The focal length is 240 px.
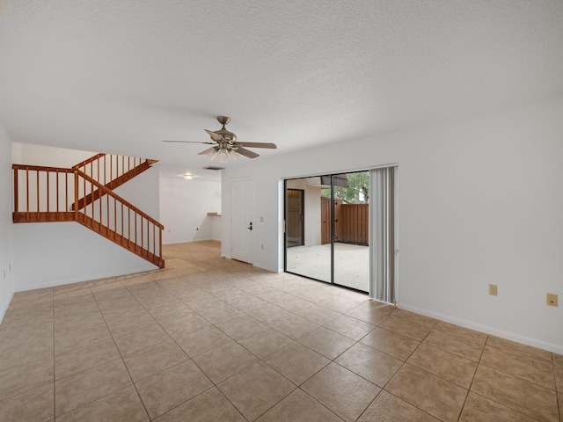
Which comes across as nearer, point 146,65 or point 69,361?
point 146,65

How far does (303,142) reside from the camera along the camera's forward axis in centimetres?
406

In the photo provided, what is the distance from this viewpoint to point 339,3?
1311 mm

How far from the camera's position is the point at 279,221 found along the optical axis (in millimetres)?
5156

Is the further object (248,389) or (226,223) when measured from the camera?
(226,223)

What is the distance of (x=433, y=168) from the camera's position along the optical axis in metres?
3.09

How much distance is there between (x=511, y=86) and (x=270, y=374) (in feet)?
10.8

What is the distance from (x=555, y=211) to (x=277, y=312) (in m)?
3.14

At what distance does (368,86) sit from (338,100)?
1.16 feet

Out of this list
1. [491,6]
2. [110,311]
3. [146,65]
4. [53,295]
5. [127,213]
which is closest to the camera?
[491,6]

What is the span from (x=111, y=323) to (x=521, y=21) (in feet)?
15.0

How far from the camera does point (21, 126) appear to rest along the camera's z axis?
321 cm

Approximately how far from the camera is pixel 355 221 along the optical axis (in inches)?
298

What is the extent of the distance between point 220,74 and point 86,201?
15.7 feet

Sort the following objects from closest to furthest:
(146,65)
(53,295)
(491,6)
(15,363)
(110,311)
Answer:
(491,6) → (146,65) → (15,363) → (110,311) → (53,295)

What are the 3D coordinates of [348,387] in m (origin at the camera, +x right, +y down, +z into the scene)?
(0.53, 1.38, 1.92)

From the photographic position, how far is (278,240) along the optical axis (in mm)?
5148

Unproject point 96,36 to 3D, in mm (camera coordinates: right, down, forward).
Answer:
(-1173, -1106, 1549)

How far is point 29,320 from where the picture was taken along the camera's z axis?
3.05 metres

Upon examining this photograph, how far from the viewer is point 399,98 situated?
243cm

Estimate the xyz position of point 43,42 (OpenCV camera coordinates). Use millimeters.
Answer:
(-1567, -1109, 1610)

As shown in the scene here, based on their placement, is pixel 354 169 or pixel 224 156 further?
pixel 354 169

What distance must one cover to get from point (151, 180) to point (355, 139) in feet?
15.7
